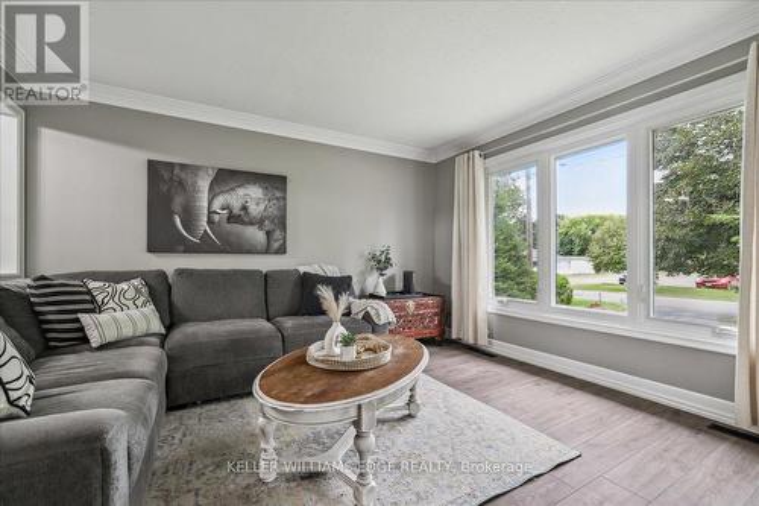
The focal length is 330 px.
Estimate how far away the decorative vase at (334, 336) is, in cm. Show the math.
Edges: (339, 321), (328, 355)
Physical size ≈ 19.5 cm
Apparent size = √((339 − 328)² + (355 − 321)²) = 36 px
Depth = focal length × physical size / apparent size = 330 × 19.5 / 36 = 178.8 cm
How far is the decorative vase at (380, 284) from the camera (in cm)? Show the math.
Edges: (383, 275), (378, 297)
Physical size ≈ 26.6 cm
Apparent size = √((383 − 378)² + (297 − 275)²) = 23 px
Depth = focal length × physical size / apparent size = 330 × 26.6 / 23 = 381.7 cm
